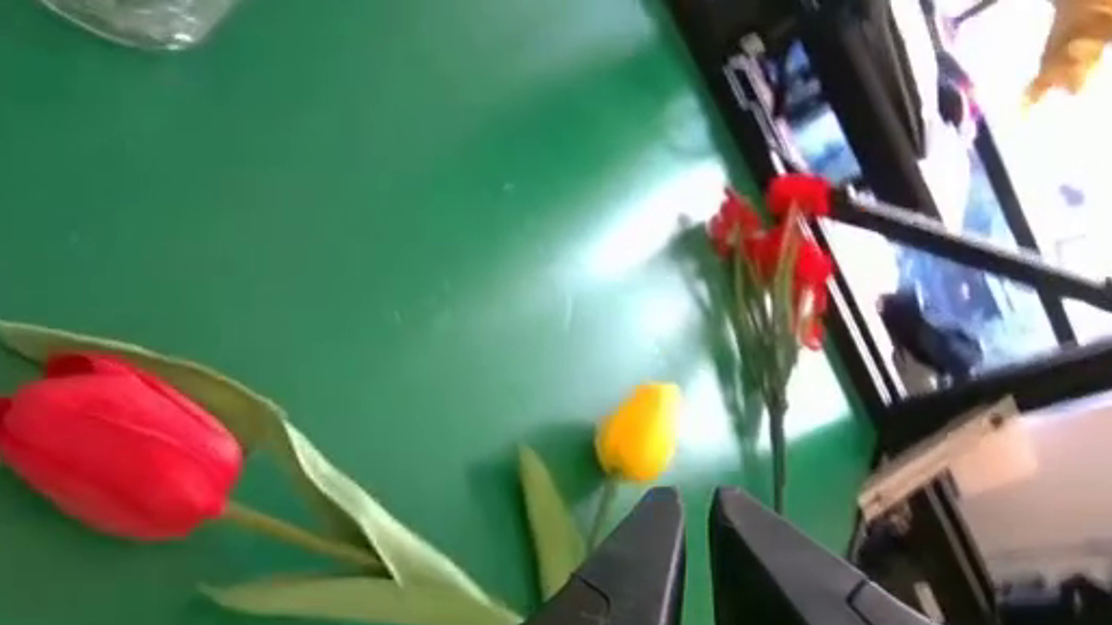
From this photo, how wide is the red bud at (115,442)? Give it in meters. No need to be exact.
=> 0.03 m
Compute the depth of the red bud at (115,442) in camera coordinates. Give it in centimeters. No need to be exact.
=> 15 cm
